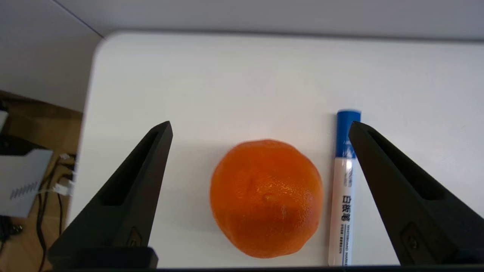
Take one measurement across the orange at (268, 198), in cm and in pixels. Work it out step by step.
Physical span ~ 7.0 cm
Edges: (210, 204), (323, 193)
Apparent span = sqrt((323 - 210)**2 + (204 - 193)**2) = 114 px
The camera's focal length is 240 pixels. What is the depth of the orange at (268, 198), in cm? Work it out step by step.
Depth = focal length * physical span / apparent span = 240 * 7.0 / 114 = 14.7 cm
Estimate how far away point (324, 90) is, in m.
0.215
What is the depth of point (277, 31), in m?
0.221
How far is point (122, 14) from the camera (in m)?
0.215
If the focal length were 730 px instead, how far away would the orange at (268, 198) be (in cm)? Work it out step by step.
Depth = focal length * physical span / apparent span = 730 * 7.0 / 114 = 44.8 cm
